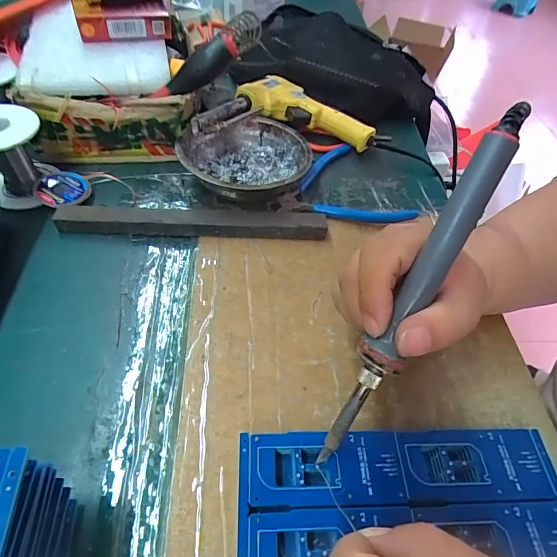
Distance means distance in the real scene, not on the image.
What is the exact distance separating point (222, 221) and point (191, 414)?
167 mm

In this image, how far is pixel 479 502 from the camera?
223 millimetres

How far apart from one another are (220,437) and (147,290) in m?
0.133

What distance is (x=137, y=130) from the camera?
0.374 m

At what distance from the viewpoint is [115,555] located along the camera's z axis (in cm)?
21.1

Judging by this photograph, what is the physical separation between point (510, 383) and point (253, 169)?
0.927 ft

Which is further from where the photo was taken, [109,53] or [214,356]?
[109,53]

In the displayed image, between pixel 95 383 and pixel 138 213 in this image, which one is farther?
pixel 138 213

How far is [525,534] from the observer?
21.4cm

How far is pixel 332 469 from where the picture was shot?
0.226 metres

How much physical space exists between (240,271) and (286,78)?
270 mm

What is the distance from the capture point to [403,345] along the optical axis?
0.193m

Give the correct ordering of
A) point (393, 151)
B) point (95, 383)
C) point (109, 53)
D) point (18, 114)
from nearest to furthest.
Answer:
point (95, 383)
point (18, 114)
point (109, 53)
point (393, 151)

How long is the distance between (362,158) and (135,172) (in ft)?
0.811

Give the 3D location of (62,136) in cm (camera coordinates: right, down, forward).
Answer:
(-20.6, -13.5, 36.7)

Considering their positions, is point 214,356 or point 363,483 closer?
point 363,483

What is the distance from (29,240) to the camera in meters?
0.333

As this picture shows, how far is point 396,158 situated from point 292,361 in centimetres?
27.8

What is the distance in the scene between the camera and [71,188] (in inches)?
14.14

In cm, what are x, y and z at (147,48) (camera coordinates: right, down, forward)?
(-13.3, -23.4, 39.2)

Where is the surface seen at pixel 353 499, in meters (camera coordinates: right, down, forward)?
(0.042, 0.125, 0.218)

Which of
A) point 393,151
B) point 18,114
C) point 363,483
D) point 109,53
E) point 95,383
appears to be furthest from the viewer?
point 393,151

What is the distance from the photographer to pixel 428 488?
225 millimetres
